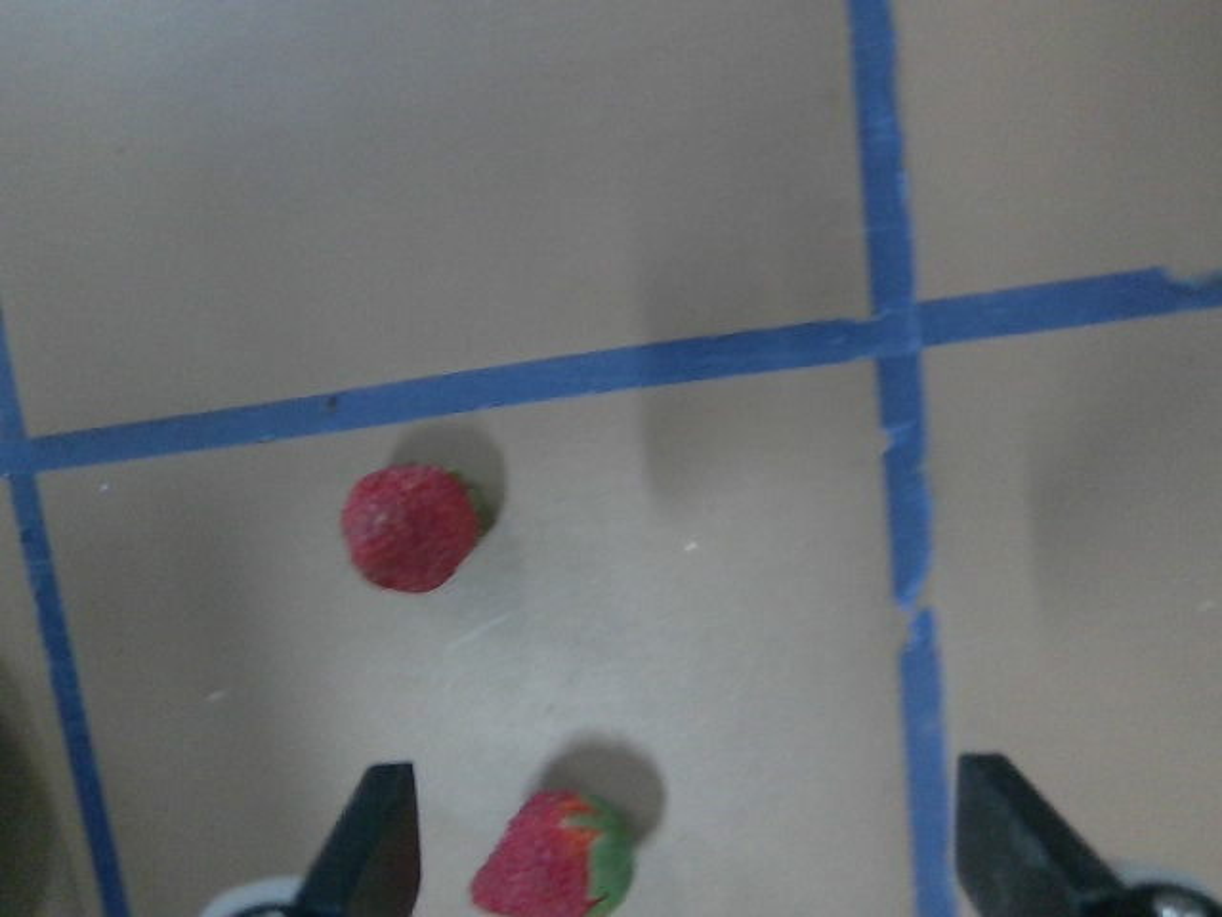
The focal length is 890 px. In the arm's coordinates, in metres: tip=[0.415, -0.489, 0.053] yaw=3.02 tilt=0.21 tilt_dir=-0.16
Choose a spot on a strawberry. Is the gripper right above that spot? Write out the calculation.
Strawberry: pixel (562, 858)
Where the gripper would land: (714, 678)
Gap right in the image ≈ -0.034 m
Gap up in the image ≈ -0.037 m
Image right, in the arm's axes = (cos(yaw), sin(yaw)) = (cos(3.02), sin(3.02)) = (-0.993, 0.121)
Image up, in the arm's axes = (-sin(yaw), cos(yaw)) = (-0.121, -0.993)
Move = gap right · image right + gap up · image up = -0.034 · (-0.993, 0.121) + (-0.037) · (-0.121, -0.993) = (0.038, 0.033) m
New position = tip + move = (0.415, -0.489) + (0.038, 0.033) = (0.453, -0.456) m
Length of the move = √(0.038² + 0.033²) = 0.050 m
Lined up (within 0.02 m)? 0.050 ≥ 0.02, so no
